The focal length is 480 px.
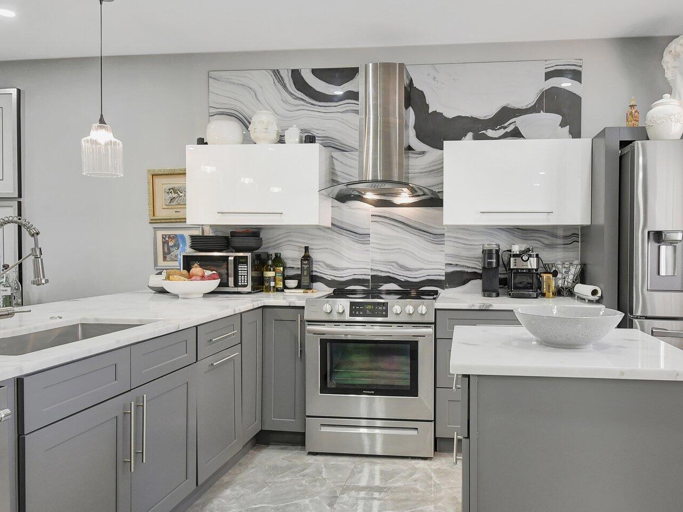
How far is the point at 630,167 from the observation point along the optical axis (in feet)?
8.09

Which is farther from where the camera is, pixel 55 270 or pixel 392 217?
pixel 55 270

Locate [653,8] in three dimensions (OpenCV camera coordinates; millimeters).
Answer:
(1897, -1505, 2646)

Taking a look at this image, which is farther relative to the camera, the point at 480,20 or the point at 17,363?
the point at 480,20

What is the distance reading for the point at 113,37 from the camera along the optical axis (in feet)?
11.9

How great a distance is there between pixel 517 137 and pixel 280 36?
1.83 meters

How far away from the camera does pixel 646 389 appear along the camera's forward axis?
121 cm

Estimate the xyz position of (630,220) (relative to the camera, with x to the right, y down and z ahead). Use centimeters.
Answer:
(162, -20, 246)

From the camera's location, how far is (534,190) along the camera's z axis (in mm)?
2955

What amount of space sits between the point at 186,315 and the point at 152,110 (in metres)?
2.20

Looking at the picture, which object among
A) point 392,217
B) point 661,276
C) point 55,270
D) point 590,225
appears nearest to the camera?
point 661,276

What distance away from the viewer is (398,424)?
2.94 meters

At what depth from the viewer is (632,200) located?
2.44m

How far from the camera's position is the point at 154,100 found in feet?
13.1

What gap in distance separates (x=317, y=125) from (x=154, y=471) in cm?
253

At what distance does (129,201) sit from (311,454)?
2445 mm

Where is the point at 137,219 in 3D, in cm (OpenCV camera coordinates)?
(-156, -29, 407)

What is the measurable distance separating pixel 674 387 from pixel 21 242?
15.1ft

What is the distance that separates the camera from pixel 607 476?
123cm

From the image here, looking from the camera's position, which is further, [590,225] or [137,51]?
[137,51]

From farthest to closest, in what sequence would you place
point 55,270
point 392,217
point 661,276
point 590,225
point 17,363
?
1. point 55,270
2. point 392,217
3. point 590,225
4. point 661,276
5. point 17,363

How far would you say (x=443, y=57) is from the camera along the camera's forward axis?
11.3 feet

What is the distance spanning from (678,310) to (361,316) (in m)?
1.81
